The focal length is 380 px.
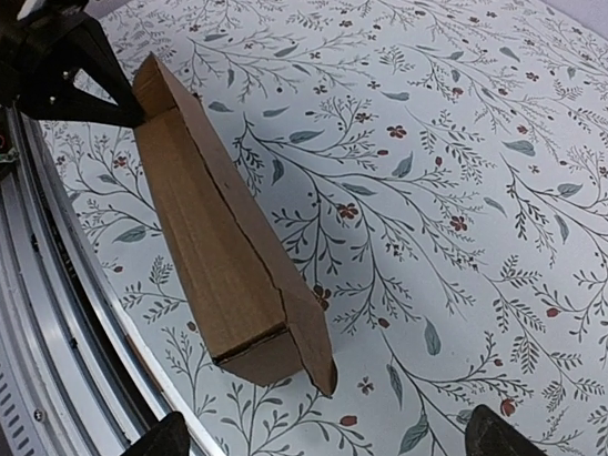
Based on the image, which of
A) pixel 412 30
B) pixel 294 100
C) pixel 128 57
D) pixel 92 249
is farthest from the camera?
pixel 128 57

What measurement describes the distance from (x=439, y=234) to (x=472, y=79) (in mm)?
202

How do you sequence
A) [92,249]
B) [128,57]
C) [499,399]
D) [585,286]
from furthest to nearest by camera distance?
[128,57]
[92,249]
[585,286]
[499,399]

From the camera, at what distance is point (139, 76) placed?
0.707 ft

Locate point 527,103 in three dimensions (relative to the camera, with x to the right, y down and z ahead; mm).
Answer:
(235, -134, 337)

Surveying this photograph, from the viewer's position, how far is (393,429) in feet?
0.702

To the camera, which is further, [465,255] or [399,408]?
[465,255]

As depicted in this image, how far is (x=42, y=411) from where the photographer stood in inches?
9.15

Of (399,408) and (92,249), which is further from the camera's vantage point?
(92,249)

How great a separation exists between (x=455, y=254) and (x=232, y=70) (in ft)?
1.013

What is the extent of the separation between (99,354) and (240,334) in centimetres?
18.1

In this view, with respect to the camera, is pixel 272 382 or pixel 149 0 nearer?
pixel 272 382

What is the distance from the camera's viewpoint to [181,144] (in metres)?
0.221

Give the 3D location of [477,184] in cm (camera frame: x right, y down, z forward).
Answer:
(14.6, -3.7, 29.5)

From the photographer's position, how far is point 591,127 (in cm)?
31.7

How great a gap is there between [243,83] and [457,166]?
23.7 cm

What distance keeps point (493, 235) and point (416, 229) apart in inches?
2.48

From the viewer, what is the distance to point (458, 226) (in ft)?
0.912

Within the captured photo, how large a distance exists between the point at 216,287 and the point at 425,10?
0.464 meters

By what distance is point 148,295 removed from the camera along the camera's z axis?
0.277 meters

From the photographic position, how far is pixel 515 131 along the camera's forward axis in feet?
1.051

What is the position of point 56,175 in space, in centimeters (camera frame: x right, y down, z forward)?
(-27.9, -6.0, 36.1)

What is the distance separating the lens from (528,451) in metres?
0.060
